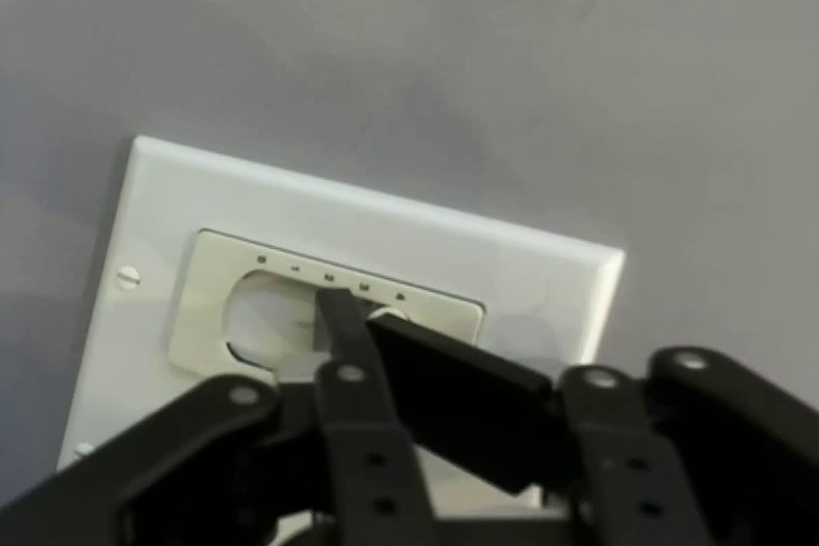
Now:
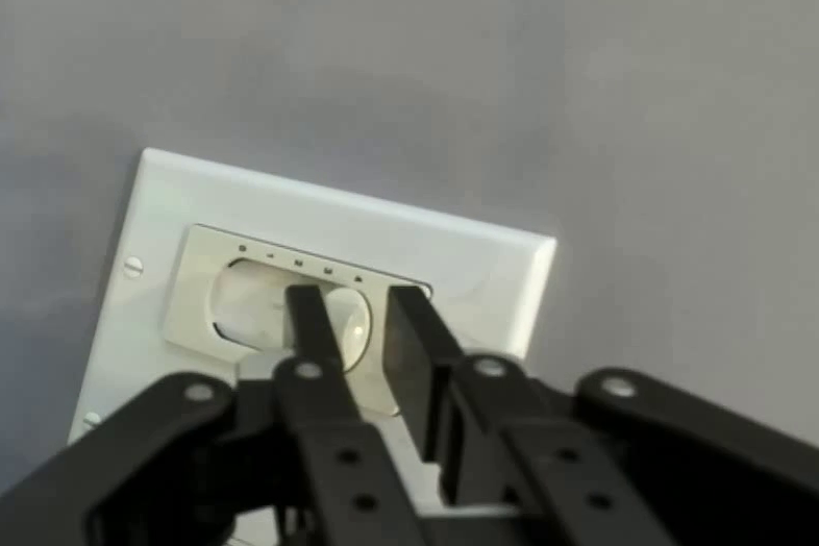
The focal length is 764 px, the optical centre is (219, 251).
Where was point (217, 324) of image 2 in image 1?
[231, 344]
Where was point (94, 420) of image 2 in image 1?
[86, 450]
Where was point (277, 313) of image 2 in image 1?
[304, 331]
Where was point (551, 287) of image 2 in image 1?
[616, 303]
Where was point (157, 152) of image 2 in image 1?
[152, 141]
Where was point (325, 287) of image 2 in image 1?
[362, 302]
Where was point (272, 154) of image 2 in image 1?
[291, 147]
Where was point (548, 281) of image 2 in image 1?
[615, 298]
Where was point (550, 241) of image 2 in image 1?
[617, 254]
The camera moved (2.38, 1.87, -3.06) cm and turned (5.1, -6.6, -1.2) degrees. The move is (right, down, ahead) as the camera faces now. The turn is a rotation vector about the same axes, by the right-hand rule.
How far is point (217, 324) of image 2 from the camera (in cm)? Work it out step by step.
Same point in image 1: (231, 344)
Lens distortion: small
Without the rotation = (231, 344) rotated by (-5.1, 6.6, 1.2) degrees = (318, 416)
Parallax in x = 318 - 217 = 101 px
Pixels from centre = 318 - 219 = 99 px
Depth = (focal length * move right - pixels from centre * move ahead) / parallax = (764 * 2.38 - 99 * (-3.06)) / 101 = (1818.32 - (-302.94)) / 101 = 2121.26 / 101 = 21.0 cm
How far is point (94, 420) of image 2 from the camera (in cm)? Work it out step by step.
Same point in image 1: (86, 450)
Lens distortion: small
Without the rotation = (86, 450) rotated by (-5.1, 6.6, 1.2) degrees = (168, 519)
Parallax in y = 519 - 420 = 99 px
Pixels from centre = 519 - 251 = 268 px
Depth = (focal length * move down - pixels from centre * move ahead) / parallax = (764 * 1.87 - 268 * (-3.06)) / 99 = (1428.68 - (-820.08)) / 99 = 2248.76 / 99 = 22.7 cm
